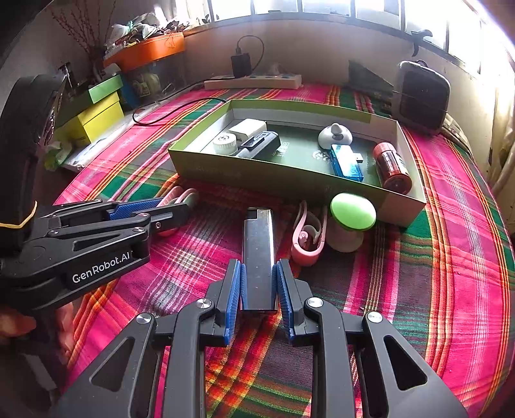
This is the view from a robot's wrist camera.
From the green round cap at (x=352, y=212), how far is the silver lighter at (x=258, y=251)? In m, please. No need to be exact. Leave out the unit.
0.07

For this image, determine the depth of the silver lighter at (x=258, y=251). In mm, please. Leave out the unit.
126

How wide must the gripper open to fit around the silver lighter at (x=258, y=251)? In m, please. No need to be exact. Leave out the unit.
0.02

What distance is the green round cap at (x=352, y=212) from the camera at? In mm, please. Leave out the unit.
119

